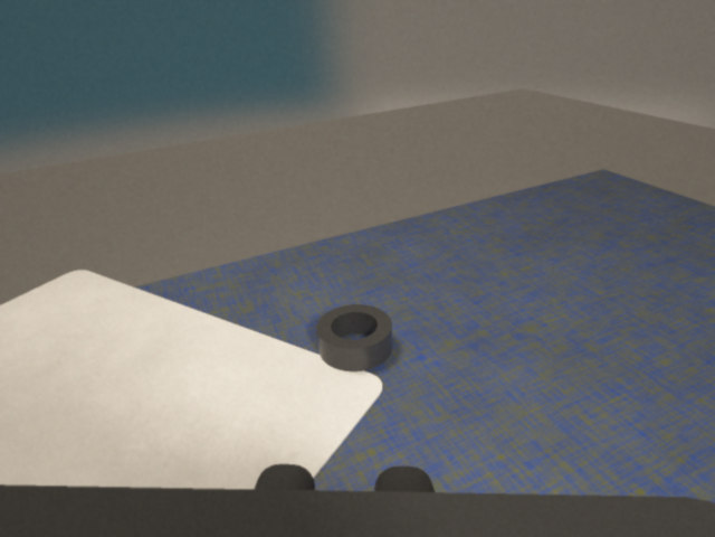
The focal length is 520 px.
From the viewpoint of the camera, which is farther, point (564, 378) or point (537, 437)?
point (564, 378)

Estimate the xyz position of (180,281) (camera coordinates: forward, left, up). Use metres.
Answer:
(0.460, 0.157, -0.011)

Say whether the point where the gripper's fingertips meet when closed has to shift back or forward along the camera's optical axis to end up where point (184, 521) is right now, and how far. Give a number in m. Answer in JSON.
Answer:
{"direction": "back", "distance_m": 0.067}

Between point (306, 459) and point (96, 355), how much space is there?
0.615 feet

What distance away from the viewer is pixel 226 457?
0.284 meters

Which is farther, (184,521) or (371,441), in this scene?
(371,441)

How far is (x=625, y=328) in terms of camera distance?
14.48 inches

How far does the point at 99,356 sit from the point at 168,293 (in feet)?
0.286

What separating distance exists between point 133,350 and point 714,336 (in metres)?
0.407

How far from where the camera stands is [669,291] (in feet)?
1.331

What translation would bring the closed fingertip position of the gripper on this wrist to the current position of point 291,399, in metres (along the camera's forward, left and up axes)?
(0.198, 0.038, -0.030)

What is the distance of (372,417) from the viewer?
1.003 ft

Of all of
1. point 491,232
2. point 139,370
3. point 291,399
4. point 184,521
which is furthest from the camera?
point 491,232

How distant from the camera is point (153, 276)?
2434 mm

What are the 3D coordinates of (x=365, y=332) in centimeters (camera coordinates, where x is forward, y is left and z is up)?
(37.4, -0.6, -4.6)

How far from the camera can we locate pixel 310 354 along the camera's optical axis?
0.359 m

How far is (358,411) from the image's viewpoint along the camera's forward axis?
30.9cm

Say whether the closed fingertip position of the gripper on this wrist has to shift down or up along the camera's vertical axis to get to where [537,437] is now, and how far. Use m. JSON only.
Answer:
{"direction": "down", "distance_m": 0.042}

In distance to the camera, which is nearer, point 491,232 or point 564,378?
point 564,378

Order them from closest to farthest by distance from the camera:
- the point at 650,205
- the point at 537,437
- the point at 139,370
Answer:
1. the point at 537,437
2. the point at 139,370
3. the point at 650,205

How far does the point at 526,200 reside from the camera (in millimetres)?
578

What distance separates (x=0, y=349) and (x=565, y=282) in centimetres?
44.0

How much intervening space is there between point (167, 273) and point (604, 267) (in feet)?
7.553

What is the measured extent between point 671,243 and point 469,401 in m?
0.292

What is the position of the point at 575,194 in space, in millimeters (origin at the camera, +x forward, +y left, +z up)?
(588, -248, 84)

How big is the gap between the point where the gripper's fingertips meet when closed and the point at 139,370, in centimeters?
27.3

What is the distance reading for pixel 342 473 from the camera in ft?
0.893
